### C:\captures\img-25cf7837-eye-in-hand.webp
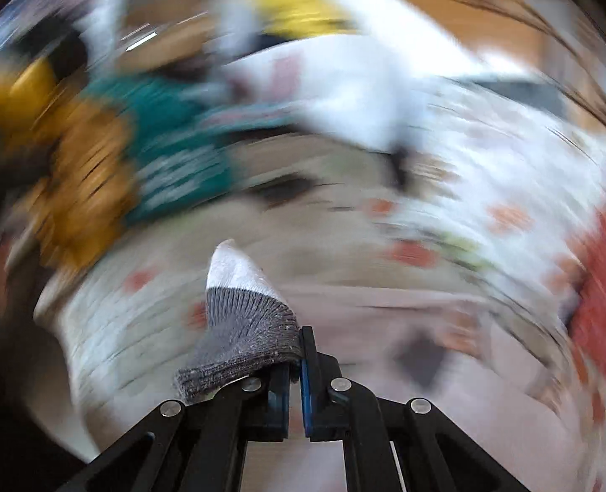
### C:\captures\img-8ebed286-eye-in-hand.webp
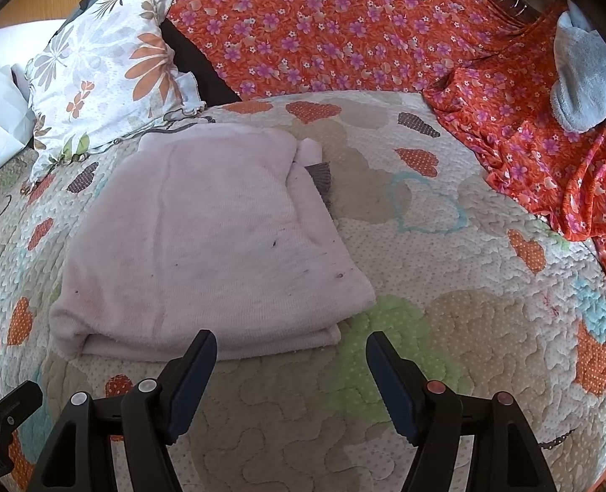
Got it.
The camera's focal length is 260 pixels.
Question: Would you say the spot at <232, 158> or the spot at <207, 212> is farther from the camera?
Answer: spot at <232, 158>

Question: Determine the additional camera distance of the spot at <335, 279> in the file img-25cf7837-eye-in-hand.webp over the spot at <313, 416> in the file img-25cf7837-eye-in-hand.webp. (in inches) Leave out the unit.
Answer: 11.5

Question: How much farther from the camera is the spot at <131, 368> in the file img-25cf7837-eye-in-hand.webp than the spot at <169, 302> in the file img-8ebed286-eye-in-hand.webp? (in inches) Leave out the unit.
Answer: 2.8

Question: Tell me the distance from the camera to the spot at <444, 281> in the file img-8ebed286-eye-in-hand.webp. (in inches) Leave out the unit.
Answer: 7.1

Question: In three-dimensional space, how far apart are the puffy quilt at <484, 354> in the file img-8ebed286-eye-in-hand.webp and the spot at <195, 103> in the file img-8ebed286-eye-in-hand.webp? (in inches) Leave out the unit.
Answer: 21.5

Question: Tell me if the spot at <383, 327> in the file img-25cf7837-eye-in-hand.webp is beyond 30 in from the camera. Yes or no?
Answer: no

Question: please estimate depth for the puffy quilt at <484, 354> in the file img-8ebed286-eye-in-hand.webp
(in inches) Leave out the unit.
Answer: 5.3

